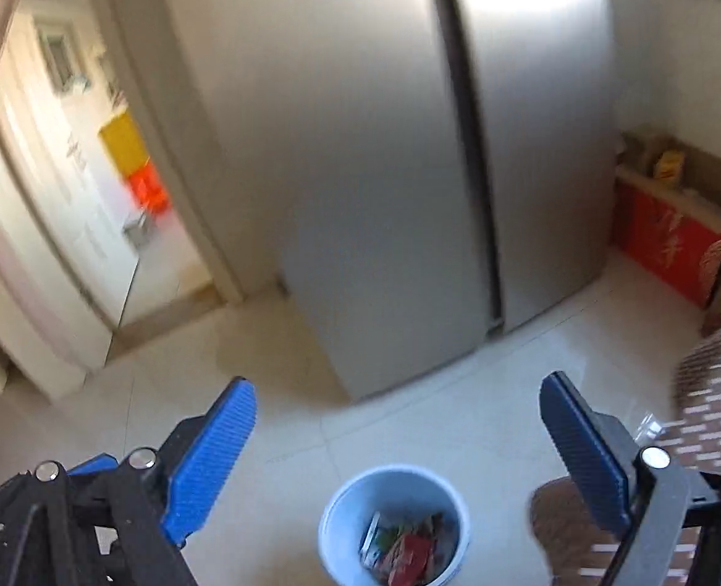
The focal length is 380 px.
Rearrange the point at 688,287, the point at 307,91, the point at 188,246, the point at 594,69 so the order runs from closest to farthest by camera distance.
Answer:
the point at 307,91, the point at 594,69, the point at 688,287, the point at 188,246

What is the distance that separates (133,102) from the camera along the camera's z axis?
1.027 meters

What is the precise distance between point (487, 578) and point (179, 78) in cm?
162.6

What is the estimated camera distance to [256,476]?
3.068ft

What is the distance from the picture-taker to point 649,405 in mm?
726

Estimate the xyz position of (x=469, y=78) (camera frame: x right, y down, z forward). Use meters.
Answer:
(0.197, -0.398, 0.603)

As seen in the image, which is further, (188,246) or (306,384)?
(188,246)

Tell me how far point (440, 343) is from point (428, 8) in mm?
777

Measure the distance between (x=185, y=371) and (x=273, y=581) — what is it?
2.889 feet

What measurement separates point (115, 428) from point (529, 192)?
5.328 ft

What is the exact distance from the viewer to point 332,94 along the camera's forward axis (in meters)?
0.558

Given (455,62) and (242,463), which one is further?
(242,463)

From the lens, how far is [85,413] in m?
1.315

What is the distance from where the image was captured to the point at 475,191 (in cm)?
75.1

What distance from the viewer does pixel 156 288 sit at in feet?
6.328

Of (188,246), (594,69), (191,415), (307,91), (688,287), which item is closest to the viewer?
(307,91)

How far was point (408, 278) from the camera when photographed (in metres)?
0.818

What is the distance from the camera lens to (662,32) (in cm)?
66.5

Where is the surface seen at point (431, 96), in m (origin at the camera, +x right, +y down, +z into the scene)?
(0.121, -0.347, 0.599)

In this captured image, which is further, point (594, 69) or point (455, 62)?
point (594, 69)

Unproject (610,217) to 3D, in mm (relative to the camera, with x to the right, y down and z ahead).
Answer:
(746, -223, 943)

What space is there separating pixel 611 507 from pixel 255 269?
5.072 ft

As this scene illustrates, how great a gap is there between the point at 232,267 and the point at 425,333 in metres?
0.910
